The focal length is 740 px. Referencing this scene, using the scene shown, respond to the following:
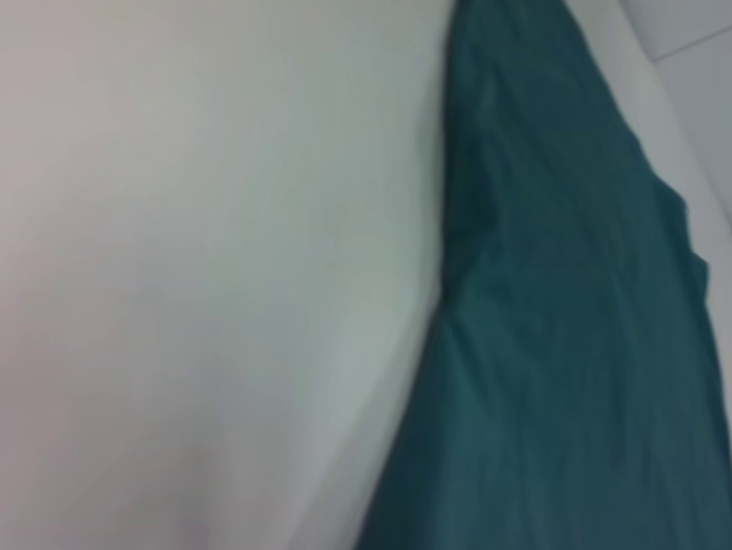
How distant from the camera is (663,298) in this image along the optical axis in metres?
0.68

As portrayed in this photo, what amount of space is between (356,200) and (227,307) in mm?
95

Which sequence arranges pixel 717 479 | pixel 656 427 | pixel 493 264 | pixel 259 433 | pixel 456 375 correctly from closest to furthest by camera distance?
pixel 259 433 < pixel 456 375 < pixel 493 264 < pixel 656 427 < pixel 717 479

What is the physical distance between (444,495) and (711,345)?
58.0 cm

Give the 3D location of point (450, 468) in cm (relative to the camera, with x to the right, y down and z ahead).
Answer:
(3.1, 7.1, 27.7)

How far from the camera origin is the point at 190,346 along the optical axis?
203 millimetres

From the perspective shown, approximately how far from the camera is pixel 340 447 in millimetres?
244

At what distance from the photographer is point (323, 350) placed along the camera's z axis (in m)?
0.25

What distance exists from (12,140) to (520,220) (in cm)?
31.6

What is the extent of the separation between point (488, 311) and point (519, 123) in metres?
0.18

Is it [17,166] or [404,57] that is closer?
[17,166]

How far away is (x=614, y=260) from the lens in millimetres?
584

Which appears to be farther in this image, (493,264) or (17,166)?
(493,264)

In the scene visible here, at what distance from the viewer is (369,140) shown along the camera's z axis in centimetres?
32.2

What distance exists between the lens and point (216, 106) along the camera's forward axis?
0.24 m

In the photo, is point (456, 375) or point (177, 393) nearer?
point (177, 393)

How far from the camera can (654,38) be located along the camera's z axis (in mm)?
974

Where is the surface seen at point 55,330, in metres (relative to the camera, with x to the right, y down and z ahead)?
(-0.071, 0.013, 0.171)

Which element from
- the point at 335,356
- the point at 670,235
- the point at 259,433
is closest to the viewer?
the point at 259,433

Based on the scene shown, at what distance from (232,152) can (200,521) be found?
11.5 centimetres

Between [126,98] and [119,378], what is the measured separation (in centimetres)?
8.0

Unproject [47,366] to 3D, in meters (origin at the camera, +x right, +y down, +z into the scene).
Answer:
(-0.071, 0.020, 0.167)

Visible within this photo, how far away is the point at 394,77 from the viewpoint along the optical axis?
0.36m
